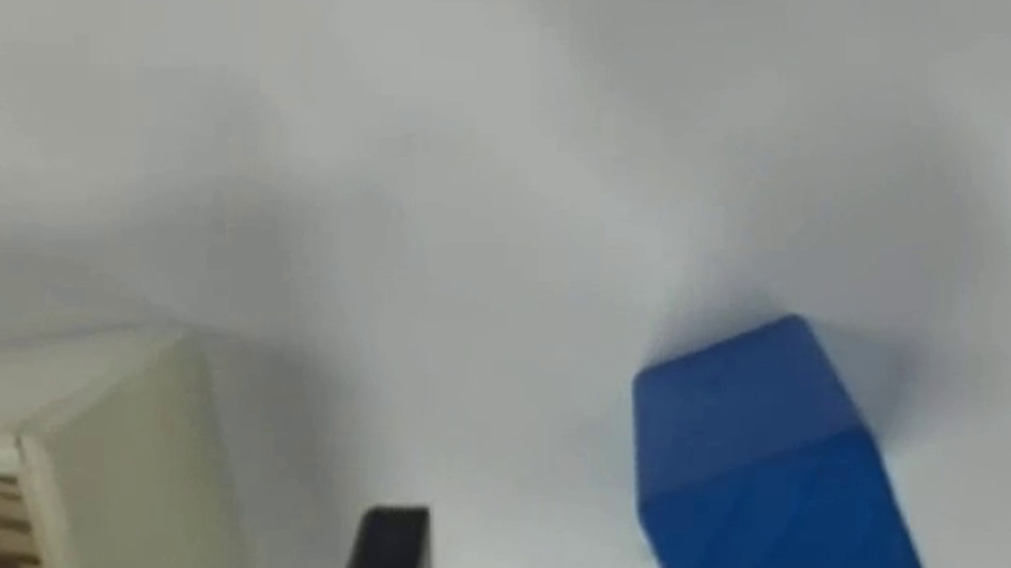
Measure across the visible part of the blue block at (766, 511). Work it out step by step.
Real size: about 3.0 cm
Edges: (655, 554), (883, 467)
Size in the image = sqrt((883 - 655)^2 + (554 - 467)^2) = 244 px
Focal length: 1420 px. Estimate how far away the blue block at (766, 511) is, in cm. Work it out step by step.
Distance from the camera = focal length * real size / size in the image = 1420 * 3.0 / 244 = 17.5 cm
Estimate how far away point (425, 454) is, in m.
0.24
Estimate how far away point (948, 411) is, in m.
0.23
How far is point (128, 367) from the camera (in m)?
0.21
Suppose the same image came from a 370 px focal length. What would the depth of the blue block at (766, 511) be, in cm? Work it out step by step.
Distance from the camera = focal length * real size / size in the image = 370 * 3.0 / 244 = 4.5 cm
